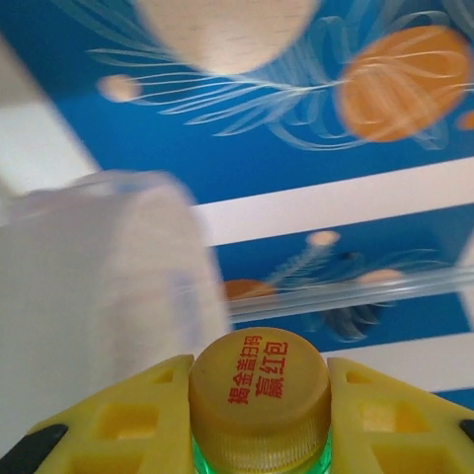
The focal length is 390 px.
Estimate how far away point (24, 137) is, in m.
0.478
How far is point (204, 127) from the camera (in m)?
0.492
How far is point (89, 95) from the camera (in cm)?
43.8
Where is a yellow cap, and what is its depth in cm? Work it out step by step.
Position in the image: (259, 382)
Endpoints: (190, 400), (330, 400)
Size in the image = 330 - 190 = 140 px
Real size ≈ 2.7 cm
Depth = focal length × real size / size in the image = 390 × 2.7 / 140 = 7.5 cm
